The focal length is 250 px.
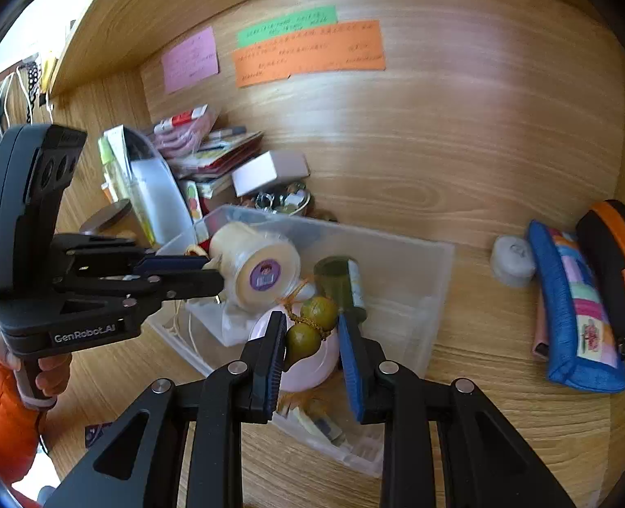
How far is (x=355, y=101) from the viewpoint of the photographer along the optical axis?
0.836 feet

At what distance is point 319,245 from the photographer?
24.2cm

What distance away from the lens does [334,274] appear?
20.6 cm

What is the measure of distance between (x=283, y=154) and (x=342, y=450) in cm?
29.7

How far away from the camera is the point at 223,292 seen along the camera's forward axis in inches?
7.35

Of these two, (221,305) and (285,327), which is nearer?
(285,327)

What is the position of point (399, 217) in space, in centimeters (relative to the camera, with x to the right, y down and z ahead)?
(11.4, -4.8, 31.6)

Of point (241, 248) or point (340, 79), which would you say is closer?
point (241, 248)

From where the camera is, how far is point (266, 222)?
26.6 centimetres

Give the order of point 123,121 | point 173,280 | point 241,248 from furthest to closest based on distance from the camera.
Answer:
point 123,121 → point 241,248 → point 173,280

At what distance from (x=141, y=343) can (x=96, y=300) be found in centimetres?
18.1

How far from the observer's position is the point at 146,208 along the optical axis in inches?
14.40

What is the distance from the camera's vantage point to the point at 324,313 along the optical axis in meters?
0.119

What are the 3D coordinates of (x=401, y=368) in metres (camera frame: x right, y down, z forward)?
(0.030, 0.038, 0.075)

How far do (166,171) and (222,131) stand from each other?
3.74 inches

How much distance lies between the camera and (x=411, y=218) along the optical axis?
30.8 cm

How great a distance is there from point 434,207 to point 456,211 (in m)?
0.029

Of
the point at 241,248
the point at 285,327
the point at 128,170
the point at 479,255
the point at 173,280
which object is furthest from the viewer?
the point at 479,255

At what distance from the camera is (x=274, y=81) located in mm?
276

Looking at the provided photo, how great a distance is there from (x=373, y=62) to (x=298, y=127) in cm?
13.3

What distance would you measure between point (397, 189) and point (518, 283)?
0.623ft

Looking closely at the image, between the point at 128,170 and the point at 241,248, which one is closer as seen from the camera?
the point at 241,248

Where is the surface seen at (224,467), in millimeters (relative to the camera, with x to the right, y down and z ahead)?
(-19, 46, 37)
